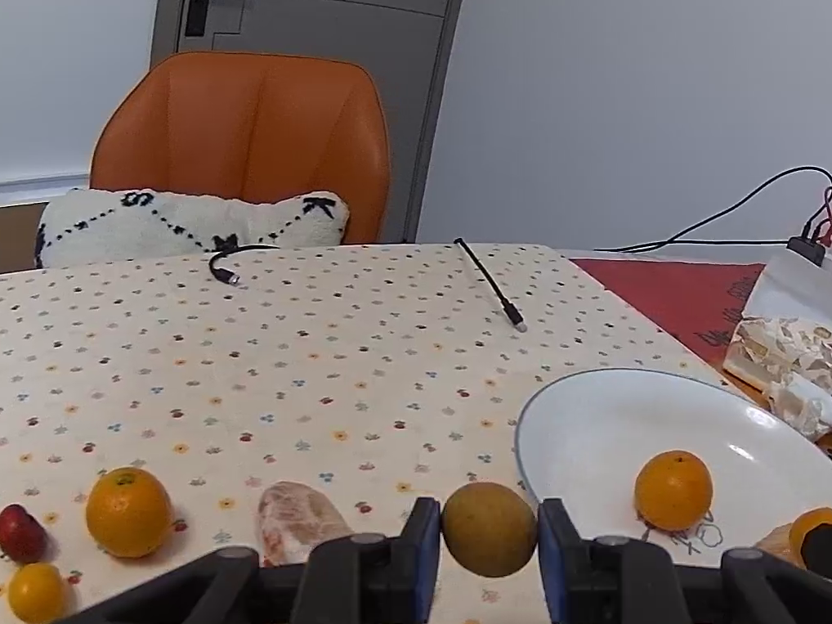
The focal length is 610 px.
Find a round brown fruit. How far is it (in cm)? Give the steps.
Position in the image: (488, 525)
Edge pixels: (489, 482), (489, 577)
Span in the image = 577 - 482 = 95 px
Physical span ≈ 2.4 cm
Depth = focal length · physical span / span in the image = 610 · 2.4 / 95 = 15.4 cm
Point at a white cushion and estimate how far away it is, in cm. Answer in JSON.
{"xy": [88, 226], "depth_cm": 69.1}
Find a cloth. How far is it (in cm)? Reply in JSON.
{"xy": [374, 378], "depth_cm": 38.0}
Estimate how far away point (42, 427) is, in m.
0.27
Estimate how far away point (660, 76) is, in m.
1.08
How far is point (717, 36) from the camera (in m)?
0.95
